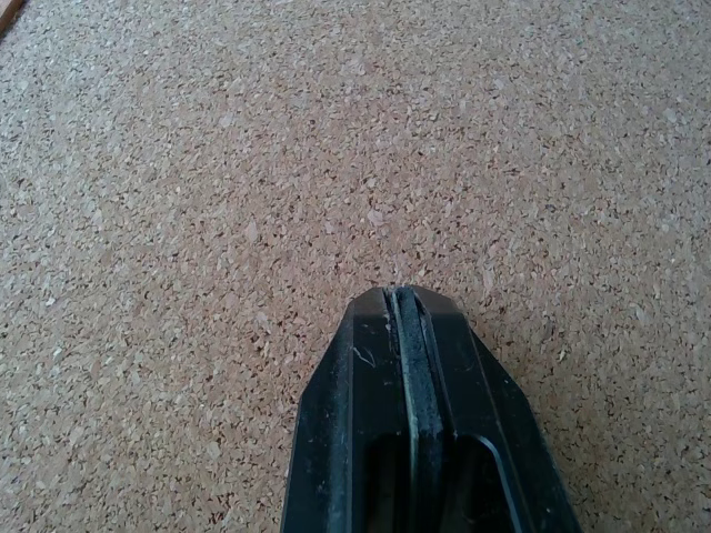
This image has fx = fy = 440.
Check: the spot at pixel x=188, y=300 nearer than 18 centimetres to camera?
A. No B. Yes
B. Yes
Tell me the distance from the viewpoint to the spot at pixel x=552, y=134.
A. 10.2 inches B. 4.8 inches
B. 4.8 inches
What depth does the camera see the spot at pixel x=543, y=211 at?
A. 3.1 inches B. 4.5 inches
B. 4.5 inches
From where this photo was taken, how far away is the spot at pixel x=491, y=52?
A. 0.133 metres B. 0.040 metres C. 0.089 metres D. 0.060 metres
A. 0.133 metres
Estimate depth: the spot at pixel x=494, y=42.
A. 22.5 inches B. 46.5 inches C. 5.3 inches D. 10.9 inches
C. 5.3 inches
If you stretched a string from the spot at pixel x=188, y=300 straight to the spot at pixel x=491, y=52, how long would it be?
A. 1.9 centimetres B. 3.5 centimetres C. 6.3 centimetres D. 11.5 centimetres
D. 11.5 centimetres
